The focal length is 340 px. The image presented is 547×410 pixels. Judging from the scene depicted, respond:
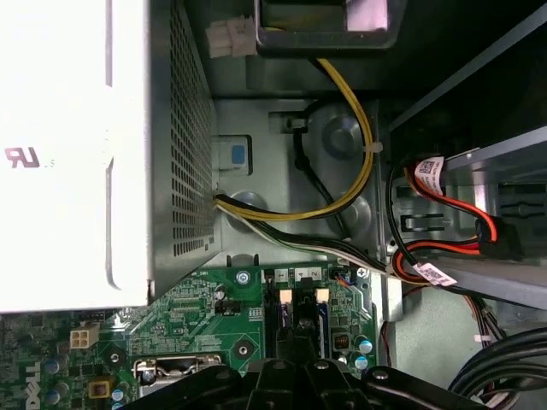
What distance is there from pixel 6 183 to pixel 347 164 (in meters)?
0.19

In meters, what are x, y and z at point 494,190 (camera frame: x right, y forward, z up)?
(0.148, 0.224, 0.013)

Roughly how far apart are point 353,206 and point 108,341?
172 mm

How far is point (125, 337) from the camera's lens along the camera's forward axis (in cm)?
19.9

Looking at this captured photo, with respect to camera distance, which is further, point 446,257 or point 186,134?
point 446,257

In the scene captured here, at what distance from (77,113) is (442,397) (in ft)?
0.36

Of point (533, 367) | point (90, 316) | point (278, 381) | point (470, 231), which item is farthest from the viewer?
point (470, 231)

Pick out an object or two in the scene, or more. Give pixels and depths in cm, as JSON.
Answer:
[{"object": "pale perforated box", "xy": [94, 155], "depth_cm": 6.5}]

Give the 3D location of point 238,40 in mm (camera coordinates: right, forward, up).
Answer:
(-14, 133, 67)

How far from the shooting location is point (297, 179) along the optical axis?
0.22 metres

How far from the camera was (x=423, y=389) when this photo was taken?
0.10m

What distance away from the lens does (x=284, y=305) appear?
195 mm

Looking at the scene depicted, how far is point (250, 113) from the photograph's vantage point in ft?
0.73

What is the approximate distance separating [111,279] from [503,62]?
14.3cm

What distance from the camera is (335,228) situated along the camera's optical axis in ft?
0.73

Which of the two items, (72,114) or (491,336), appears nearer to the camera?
(72,114)

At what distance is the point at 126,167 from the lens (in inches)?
2.56

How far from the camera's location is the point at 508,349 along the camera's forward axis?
15.5 centimetres
